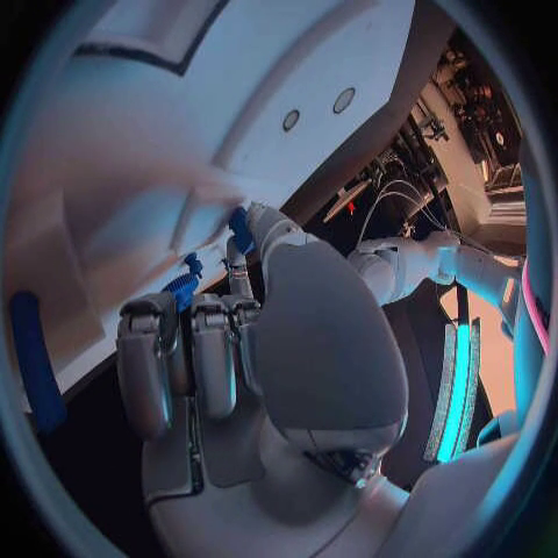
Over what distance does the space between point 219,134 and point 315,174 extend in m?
0.190

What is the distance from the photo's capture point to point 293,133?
91 millimetres

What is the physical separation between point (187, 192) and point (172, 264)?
0.075 m

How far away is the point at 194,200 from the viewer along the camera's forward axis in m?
0.086

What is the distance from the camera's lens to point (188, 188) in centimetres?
7.9

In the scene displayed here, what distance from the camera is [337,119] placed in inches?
4.07

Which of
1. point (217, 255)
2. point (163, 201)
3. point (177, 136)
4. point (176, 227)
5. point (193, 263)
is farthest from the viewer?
point (217, 255)

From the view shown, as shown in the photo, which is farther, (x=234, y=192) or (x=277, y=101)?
(x=234, y=192)

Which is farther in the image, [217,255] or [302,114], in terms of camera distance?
[217,255]

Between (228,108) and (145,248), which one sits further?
(145,248)

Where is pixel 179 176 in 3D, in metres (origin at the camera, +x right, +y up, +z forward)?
(-0.049, 0.043, 0.067)

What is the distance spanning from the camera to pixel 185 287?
0.539 feet

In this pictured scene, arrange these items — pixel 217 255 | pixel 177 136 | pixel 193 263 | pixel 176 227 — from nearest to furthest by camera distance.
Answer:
pixel 177 136 < pixel 176 227 < pixel 193 263 < pixel 217 255

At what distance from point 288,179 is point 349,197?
1438 millimetres

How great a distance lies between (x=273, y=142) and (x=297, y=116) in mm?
20

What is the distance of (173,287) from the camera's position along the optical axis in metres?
0.151

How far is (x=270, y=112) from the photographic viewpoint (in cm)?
6.4

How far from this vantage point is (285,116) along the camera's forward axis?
0.238 feet

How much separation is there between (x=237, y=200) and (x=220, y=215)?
18 mm

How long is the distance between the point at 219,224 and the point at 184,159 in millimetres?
73

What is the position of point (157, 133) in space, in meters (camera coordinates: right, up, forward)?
(-0.046, 0.046, 0.042)

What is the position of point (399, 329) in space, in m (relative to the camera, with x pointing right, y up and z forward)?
(1.786, -0.578, 1.772)

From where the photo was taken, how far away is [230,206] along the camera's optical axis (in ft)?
0.408
